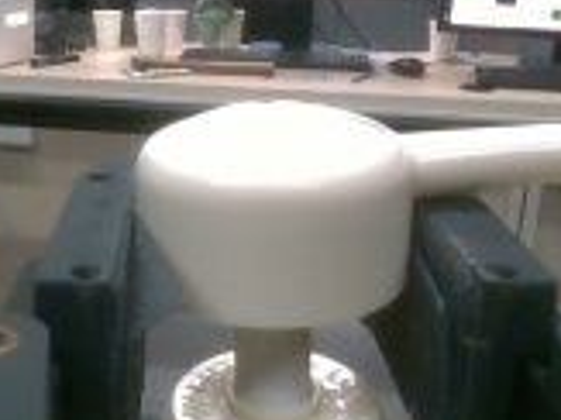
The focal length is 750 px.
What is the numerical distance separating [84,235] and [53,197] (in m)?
1.562

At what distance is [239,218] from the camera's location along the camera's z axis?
80 mm

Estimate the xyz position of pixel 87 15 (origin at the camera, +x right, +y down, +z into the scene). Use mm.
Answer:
(-488, -492, 1829)

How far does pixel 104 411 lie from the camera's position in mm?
76

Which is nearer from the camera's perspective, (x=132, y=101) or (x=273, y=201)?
(x=273, y=201)

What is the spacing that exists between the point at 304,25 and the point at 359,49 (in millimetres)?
152

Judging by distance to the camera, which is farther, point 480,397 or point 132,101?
point 132,101

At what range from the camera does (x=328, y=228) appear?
0.081m

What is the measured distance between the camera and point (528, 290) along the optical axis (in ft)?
0.256

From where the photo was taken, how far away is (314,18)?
187.1cm

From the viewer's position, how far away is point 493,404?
0.081 m

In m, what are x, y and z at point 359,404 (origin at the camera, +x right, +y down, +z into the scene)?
(0.010, 0.025, 0.098)

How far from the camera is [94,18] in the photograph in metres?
1.790

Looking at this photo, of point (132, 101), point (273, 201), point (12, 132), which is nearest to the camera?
point (273, 201)

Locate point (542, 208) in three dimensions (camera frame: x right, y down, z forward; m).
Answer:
(0.495, -0.006, 1.501)

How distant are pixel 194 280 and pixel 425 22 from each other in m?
1.901

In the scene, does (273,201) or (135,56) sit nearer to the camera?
(273,201)

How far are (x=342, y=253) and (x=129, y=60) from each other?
1.603 m

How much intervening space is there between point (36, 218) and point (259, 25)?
0.737 metres

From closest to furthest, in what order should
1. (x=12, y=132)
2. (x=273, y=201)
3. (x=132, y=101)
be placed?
(x=273, y=201), (x=132, y=101), (x=12, y=132)

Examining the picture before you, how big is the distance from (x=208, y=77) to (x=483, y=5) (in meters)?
0.610

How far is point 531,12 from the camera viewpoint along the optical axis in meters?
1.604

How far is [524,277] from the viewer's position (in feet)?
0.258
